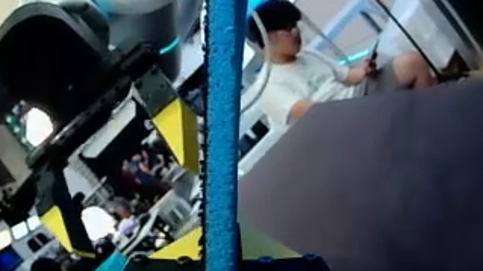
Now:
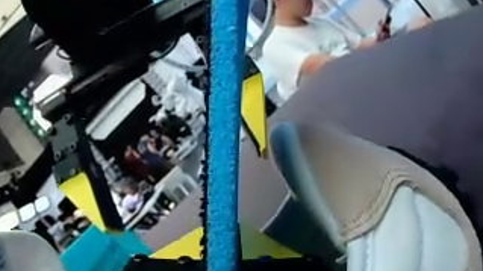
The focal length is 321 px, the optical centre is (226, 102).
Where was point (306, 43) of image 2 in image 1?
[296, 81]
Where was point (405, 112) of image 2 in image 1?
[372, 188]
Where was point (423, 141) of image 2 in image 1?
[379, 222]
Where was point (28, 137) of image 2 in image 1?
[19, 154]
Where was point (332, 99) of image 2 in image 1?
[316, 153]
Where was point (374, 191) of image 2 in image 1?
out of view
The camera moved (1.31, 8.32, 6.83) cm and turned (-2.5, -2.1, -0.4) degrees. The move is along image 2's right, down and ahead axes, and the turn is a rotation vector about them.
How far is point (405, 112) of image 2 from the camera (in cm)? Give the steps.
In image 1: (372, 188)
Lens distortion: too large to triangulate
Estimated depth ~ 29.2 cm
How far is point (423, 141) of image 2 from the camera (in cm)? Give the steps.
In image 1: (379, 222)
Lens distortion: too large to triangulate
Estimated depth ~ 22.9 cm
